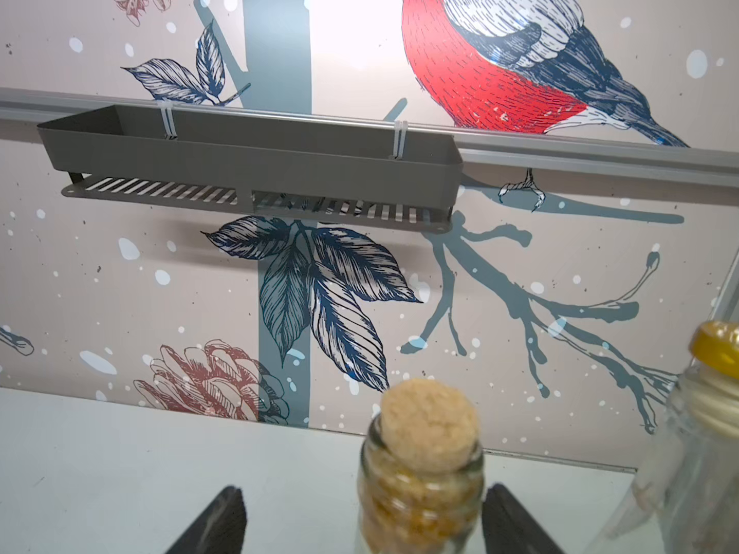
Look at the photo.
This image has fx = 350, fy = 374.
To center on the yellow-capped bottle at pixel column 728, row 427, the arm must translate right.
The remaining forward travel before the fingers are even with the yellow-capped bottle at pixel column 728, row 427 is 2.1 centimeters.
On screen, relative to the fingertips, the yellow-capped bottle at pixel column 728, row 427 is higher.
